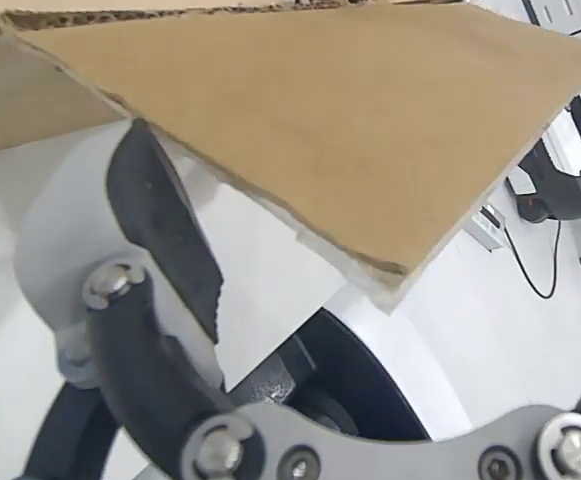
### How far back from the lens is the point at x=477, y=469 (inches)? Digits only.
2.4

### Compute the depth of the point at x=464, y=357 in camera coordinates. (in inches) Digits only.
63.8

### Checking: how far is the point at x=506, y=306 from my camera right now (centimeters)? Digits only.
180.7

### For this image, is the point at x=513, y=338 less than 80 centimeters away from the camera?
no

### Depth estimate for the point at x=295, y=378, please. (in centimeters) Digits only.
81.2

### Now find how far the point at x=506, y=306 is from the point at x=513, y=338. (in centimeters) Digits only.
12.2

